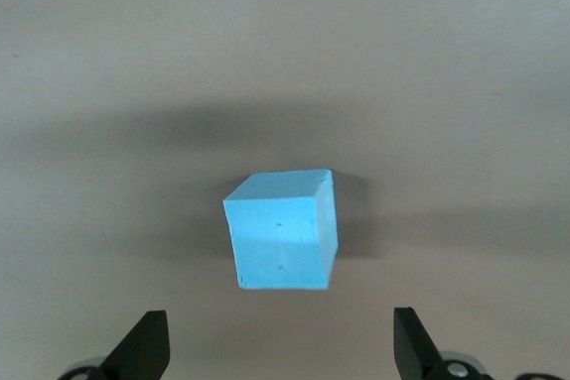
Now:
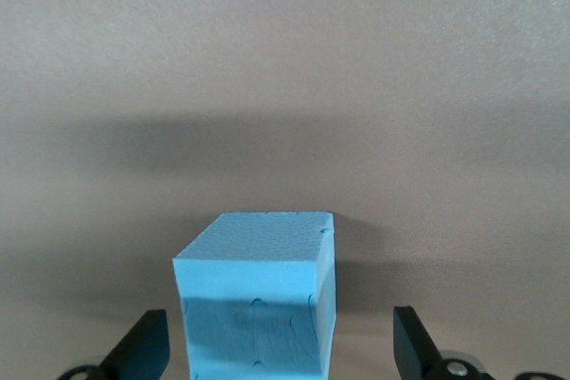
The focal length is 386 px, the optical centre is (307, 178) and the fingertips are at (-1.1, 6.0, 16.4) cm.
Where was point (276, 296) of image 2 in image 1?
[291, 221]
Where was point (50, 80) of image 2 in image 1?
[125, 85]
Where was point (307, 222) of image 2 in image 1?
[312, 176]
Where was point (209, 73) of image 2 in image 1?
[237, 74]
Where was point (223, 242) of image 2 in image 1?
[255, 190]
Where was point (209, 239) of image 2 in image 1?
[244, 189]
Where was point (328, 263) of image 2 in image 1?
[327, 202]
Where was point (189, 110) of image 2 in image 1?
[225, 101]
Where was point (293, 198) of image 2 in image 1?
[303, 161]
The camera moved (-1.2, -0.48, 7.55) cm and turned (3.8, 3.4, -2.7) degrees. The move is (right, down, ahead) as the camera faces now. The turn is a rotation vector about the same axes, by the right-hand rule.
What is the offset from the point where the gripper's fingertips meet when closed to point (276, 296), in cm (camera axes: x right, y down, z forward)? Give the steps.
In image 1: (291, 221)
Lens distortion: small
With the camera's turn undone = (291, 221) rotated by (-3.8, -3.4, 2.7) degrees = (265, 246)
Disparity in y = 246 - 296 = -50 px
Pixels from centre = 246 - 178 = 68 px
Depth = (focal length · move down - pixels from centre · move ahead) / disparity = (386 · (-0.48) - 68 · 7.55) / (-50) = (-185.28 - 513.4) / (-50) = -698.68 / (-50) = 14.0 cm
Right of the camera = (x - centre x) · depth / focal length = (276 - 307) · 14.0 / 386 = -1.1 cm
Down from the camera = (y - centre y) · depth / focal length = (296 - 178) · 14.0 / 386 = 4.3 cm
Offset = (right, down, depth) - fingertips = (-1.1, 4.3, 14.0) - (-1.1, 6.0, 16.4) = (0.0, -1.7, -2.4) cm
Is that point where the fingertips would close? no
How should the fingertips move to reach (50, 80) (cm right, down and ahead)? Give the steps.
In image 1: (125, 85)
Lens distortion: small
With the camera's turn undone = (125, 85) rotated by (-3.8, -3.4, 2.7) degrees = (103, 100)
Disparity in x = 103 - 50 = 53 px
Pixels from centre = 103 - 307 = -204 px
Depth = (focal length · move right - pixels from centre · move ahead) / disparity = (386 · (-1.2) - (-204) · 7.55) / 53 = (-463.2 - (-1540.2)) / 53 = 1077 / 53 = 20.3 cm
Right of the camera ≈ -13.7 cm
Down from the camera ≈ -5.2 cm
Offset = (right, down, depth) - fingertips = (-13.7, -5.2, 20.3) - (-1.1, 6.0, 16.4) = (-12.6, -11.2, 3.9) cm
Is that point where the fingertips would close? no
